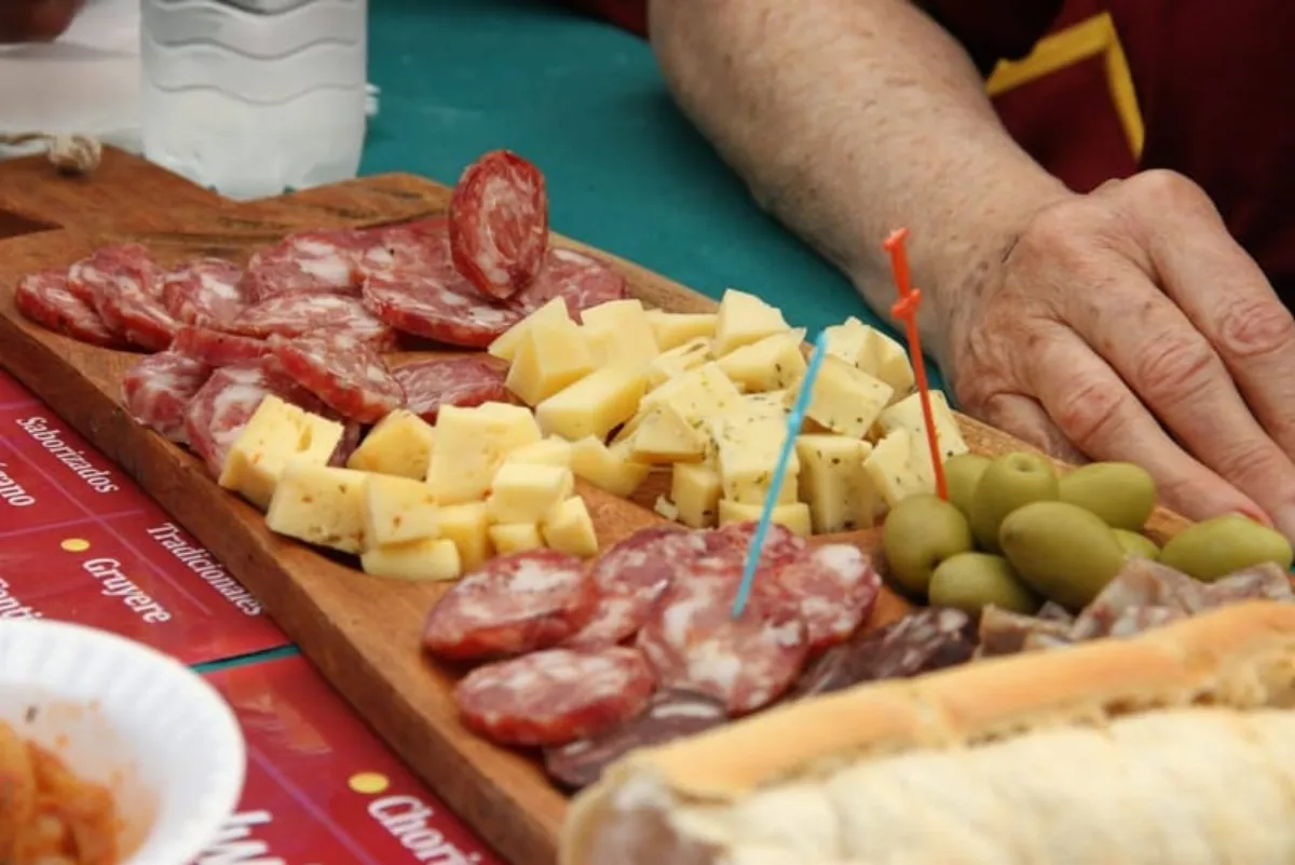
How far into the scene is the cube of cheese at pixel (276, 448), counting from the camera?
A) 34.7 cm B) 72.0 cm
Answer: B
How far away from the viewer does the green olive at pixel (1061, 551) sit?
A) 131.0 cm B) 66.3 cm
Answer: B
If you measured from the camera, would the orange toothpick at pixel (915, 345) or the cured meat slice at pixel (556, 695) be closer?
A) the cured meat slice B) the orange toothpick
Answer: A
